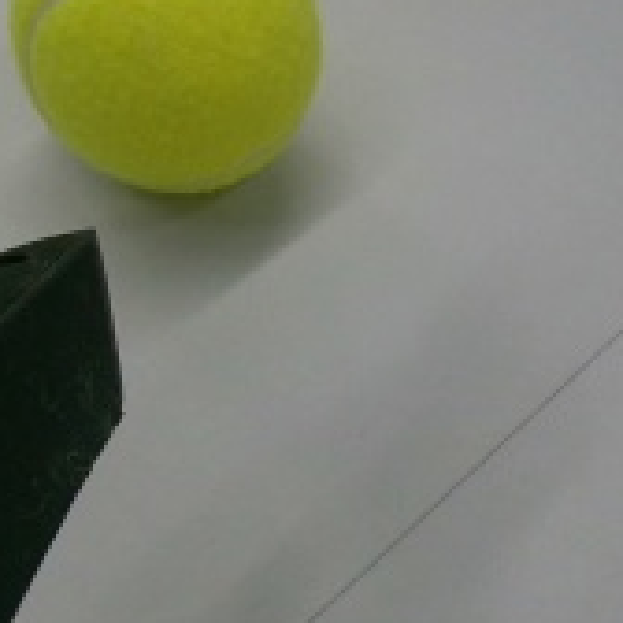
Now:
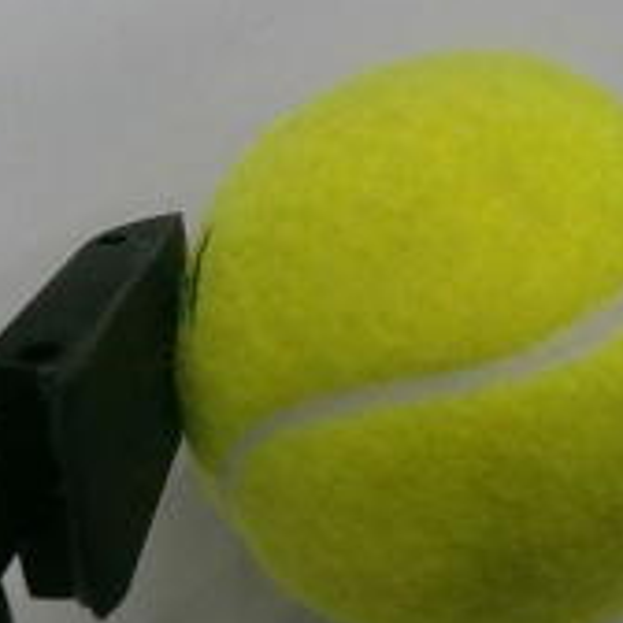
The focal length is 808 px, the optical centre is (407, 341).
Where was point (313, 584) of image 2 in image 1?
[75, 106]
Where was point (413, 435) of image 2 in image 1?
out of view
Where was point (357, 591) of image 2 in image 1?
[92, 97]
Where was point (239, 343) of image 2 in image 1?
out of view
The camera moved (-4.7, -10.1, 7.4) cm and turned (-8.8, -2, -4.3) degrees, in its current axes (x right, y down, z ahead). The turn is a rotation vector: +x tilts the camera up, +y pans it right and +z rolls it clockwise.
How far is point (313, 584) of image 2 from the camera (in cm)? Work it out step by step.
Match in image 1: (75, 106)
Lens distortion: small
Corrected for the turn = (75, 106) rotated by (8.8, 2, 4.3) degrees = (112, -57)
Parallax in y = -57 - 584 = -641 px
Pixels from centre = -57 - 341 = -398 px
Depth = (focal length × move down - pixels from centre × move ahead) / parallax = (808 × (-10.1) - (-398) × 7.4) / (-641) = (-8160.8 - (-2945.2)) / (-641) = -5215.6 / (-641) = 8.1 cm
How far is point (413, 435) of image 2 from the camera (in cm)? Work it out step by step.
Match in image 1: out of view, so can't triangulate
Depth ≈ 6.1 cm
